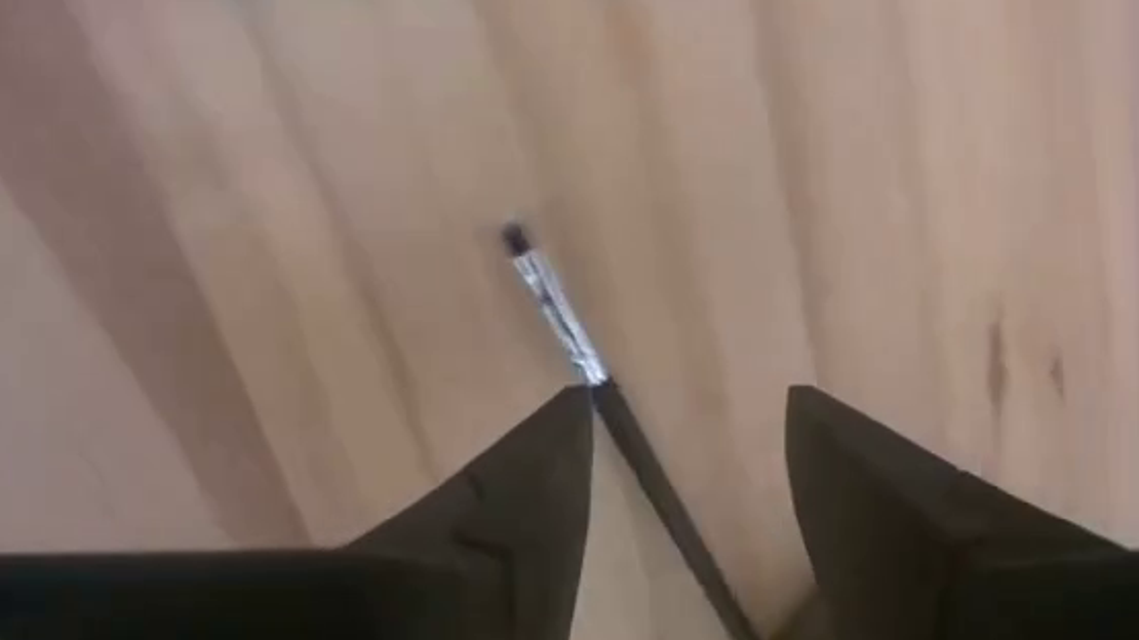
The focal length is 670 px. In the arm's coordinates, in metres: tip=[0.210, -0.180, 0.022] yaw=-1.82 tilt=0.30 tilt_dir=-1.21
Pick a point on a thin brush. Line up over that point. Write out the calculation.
Thin brush: pixel (563, 321)
Going straight down, the gripper lands at: (640, 359)
Offset right in the picture ≈ -0.016 m
Offset up in the picture ≈ 0.009 m
Picture right, in the arm's axes = (cos(yaw), sin(yaw)) = (cos(-1.82), sin(-1.82)) = (-0.247, -0.969)
Picture up, in the arm's axes = (-sin(yaw), cos(yaw)) = (0.969, -0.247)
Move = offset right · picture right + offset up · picture up = -0.016 · (-0.247, -0.969) + 0.009 · (0.969, -0.247) = (0.013, 0.013) m
New position = tip + move = (0.210, -0.180) + (0.013, 0.013) = (0.223, -0.167) m
Distance to move = √(0.013² + 0.013²) = 0.018 m
Lined up already (within 0.02 m)? 0.018 < 0.02, so yes
